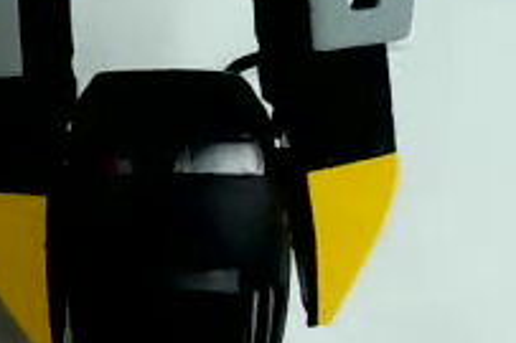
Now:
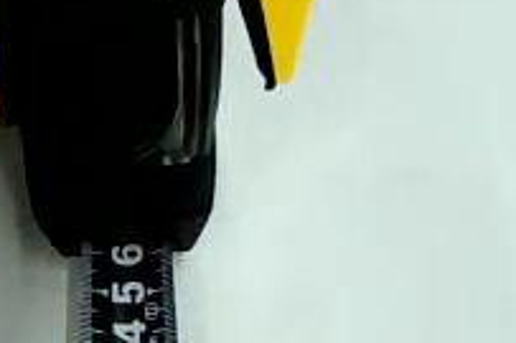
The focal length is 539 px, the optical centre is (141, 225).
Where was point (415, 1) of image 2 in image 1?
[427, 169]
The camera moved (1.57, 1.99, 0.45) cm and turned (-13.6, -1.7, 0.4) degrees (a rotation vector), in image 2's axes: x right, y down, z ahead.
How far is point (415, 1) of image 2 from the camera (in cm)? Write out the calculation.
In image 1: (427, 169)
Lens distortion: too large to triangulate
Depth ≈ 18.9 cm
